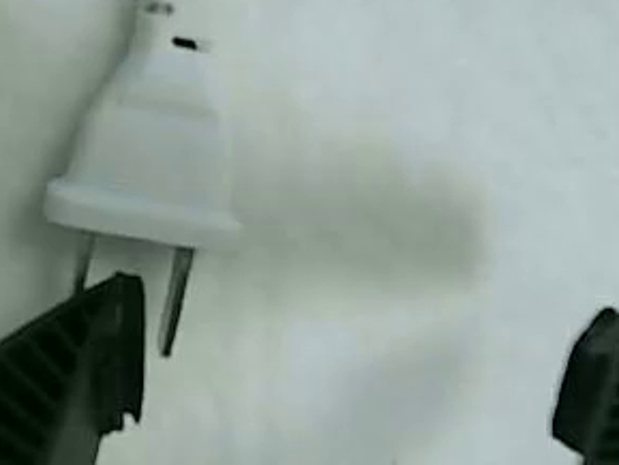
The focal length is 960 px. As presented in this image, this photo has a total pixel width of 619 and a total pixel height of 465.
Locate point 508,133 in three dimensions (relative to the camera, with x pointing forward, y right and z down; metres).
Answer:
(0.133, 0.027, -0.013)

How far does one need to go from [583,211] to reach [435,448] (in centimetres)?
4.0

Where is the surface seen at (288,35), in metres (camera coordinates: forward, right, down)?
(0.123, -0.003, -0.025)

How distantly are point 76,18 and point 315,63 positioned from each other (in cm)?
3.1

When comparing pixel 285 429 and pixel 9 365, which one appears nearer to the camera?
pixel 9 365

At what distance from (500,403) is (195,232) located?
0.185 feet

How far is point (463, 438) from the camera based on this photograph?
0.14 metres

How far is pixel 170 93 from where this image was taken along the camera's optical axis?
0.11 m

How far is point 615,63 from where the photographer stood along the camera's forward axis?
0.13 meters

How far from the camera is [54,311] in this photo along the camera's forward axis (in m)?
0.11

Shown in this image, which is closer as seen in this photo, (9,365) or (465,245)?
(9,365)

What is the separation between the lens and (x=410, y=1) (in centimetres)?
12.5

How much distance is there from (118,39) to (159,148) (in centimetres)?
1.6

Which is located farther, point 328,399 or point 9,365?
point 328,399

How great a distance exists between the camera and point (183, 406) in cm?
13.4

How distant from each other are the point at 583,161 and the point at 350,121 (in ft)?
0.11

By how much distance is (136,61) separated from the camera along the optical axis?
0.11 m

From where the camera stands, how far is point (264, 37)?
0.12 metres

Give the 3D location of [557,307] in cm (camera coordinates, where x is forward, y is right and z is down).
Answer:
(14.2, 3.5, 1.0)

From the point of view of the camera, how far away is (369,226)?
13.2 cm

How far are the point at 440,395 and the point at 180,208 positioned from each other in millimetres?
51
